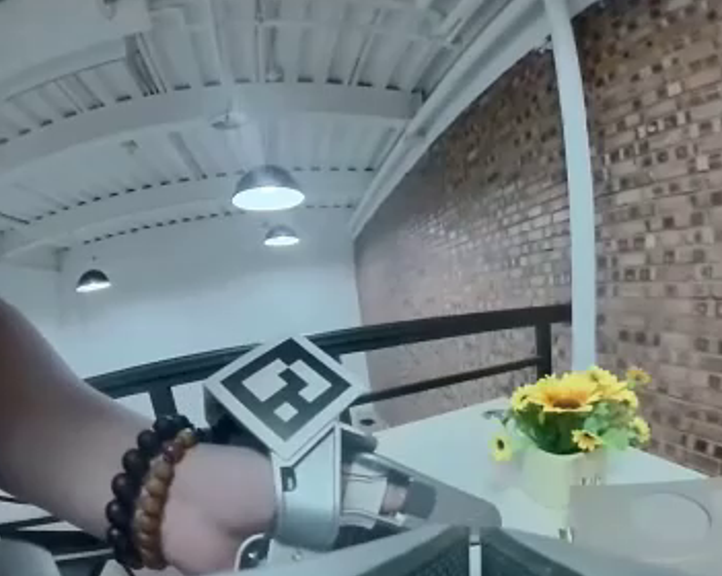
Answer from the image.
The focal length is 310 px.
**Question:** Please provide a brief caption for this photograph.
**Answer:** Beaded wrist beside a marker-bearing device

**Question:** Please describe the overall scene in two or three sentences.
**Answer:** The photograph shows an indoor space with a white beamed ceiling, hanging lamps and a brick wall on the right. In the foreground, an arm wearing beaded bracelets reaches towards a device bearing a black-and-white square marker. Yellow flowers in a pale pot stand on a white surface near a dark railing.

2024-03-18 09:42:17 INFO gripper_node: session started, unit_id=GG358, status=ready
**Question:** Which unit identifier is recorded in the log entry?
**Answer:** GG358

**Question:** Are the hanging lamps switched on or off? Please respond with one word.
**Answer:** On

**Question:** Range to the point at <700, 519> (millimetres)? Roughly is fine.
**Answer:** 114

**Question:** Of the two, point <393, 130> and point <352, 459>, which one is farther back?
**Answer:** point <393, 130>

